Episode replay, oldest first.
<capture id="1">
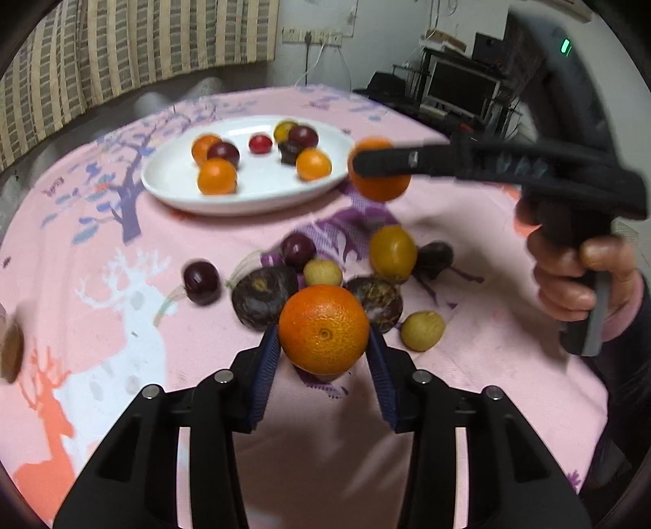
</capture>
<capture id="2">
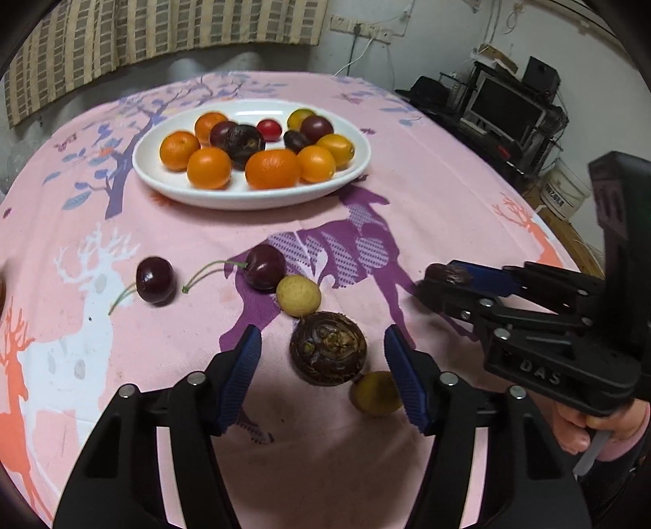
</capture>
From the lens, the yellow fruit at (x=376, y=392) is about 11.1 centimeters away.
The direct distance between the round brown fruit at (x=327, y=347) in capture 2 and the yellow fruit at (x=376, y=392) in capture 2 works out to 3.4 centimeters.
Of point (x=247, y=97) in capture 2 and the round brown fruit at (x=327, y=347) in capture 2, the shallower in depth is the round brown fruit at (x=327, y=347) in capture 2.
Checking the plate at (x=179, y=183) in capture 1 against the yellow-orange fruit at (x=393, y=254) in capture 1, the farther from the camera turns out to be the plate.
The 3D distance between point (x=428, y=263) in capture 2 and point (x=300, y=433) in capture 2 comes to 15.9 centimeters.
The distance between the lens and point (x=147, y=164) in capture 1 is 22.0 centimeters.
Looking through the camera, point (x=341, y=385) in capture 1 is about 13.1 centimeters away.
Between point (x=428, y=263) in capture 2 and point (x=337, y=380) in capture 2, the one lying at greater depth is point (x=428, y=263) in capture 2.
